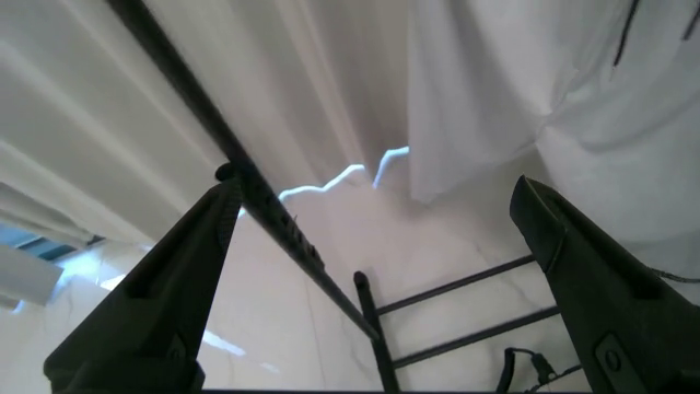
Measured in 3D, the distance from point (246, 69) to point (244, 360) is 81.2 cm.
The scene depth at point (31, 177) is 100.8 cm.
The depth of point (156, 187) is 115.5 cm.
A string stretched from point (676, 223) to point (534, 274) would measure 52.7 cm.
Of point (676, 223) and point (534, 274), the one sitting further away is point (534, 274).
The picture puts point (244, 360) at a depth of 101.6 cm.
